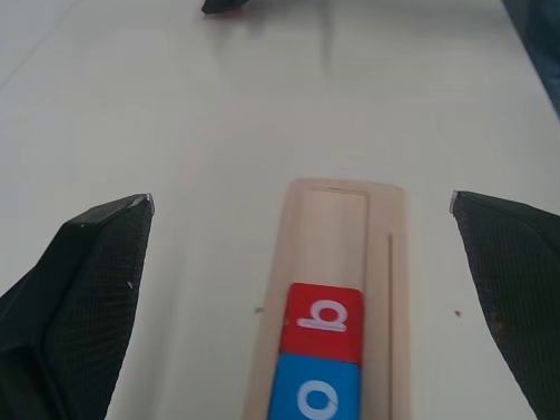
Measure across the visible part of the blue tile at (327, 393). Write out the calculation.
Actual span ~ 2.9 cm
Edge pixels: (273, 393), (360, 393)
Apparent span = 360 - 273 = 87 px
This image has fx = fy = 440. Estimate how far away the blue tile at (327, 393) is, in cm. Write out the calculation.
Distance from the camera = focal length * actual span / apparent span = 440 * 2.9 / 87 = 14.7 cm
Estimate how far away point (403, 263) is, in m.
0.207
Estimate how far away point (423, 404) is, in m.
0.166
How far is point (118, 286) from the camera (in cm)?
8.0
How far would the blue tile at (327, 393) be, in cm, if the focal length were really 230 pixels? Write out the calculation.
Distance from the camera = focal length * actual span / apparent span = 230 * 2.9 / 87 = 7.7 cm
